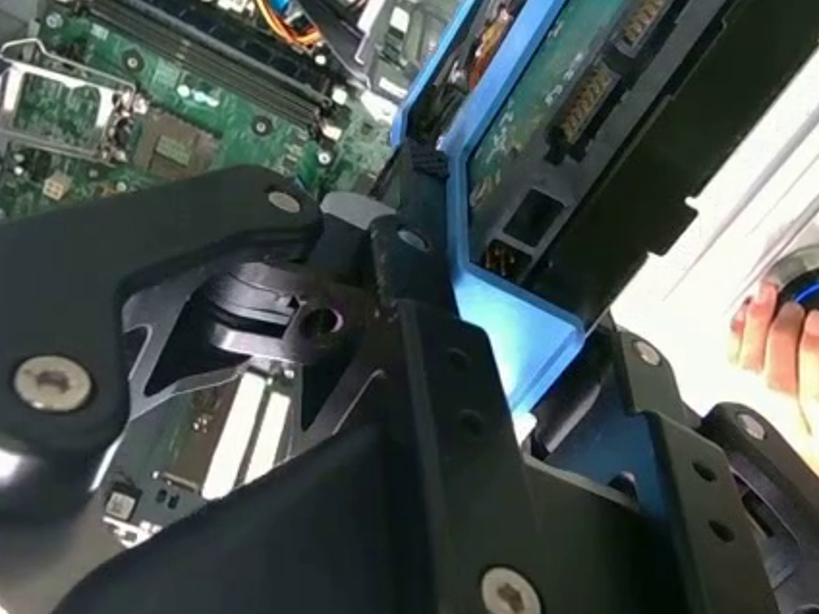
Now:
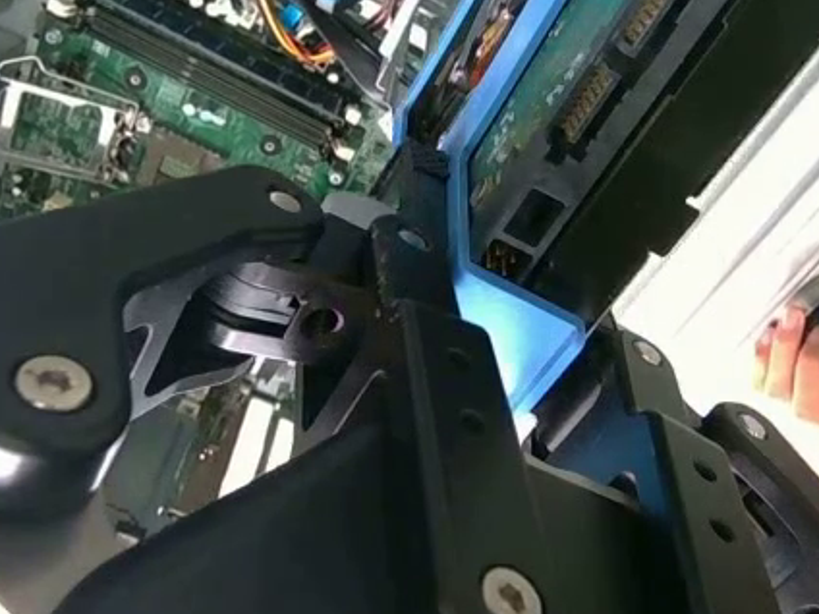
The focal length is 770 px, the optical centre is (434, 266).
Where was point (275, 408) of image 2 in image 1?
[267, 382]
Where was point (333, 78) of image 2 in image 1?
[320, 60]
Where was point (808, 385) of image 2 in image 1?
[778, 357]
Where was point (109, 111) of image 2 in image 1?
[107, 92]
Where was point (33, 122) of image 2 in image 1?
[35, 103]
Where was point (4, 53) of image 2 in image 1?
[7, 35]
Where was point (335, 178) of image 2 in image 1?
[323, 157]
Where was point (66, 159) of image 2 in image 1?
[66, 139]
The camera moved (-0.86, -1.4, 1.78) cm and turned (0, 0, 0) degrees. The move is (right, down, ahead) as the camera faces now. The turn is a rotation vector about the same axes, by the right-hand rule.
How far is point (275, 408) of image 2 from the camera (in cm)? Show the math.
Match in image 1: (267, 382)
Lens distortion: small
Corrected for the turn = (267, 382) rotated by (0, 0, 0) degrees = (267, 382)
Shift in y = 382 - 408 = -26 px
Pixels from centre = 382 - 266 = 116 px
Depth = (focal length × move down - pixels from centre × move ahead) / shift = (770 × (-1.4) - 116 × 1.78) / (-26) = (-1078 - 206.48) / (-26) = -1284.48 / (-26) = 49.4 cm
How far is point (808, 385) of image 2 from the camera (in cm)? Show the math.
Match in image 1: (778, 357)
Lens distortion: small
Corrected for the turn = (778, 357) rotated by (0, 0, 0) degrees = (778, 357)
Shift in x = 778 - 808 = -30 px
Pixels from centre = 778 - 434 = 344 px
Depth = (focal length × move right - pixels from centre × move ahead) / shift = (770 × (-0.86) - 344 × 1.78) / (-30) = (-662.2 - 612.32) / (-30) = -1274.52 / (-30) = 42.5 cm
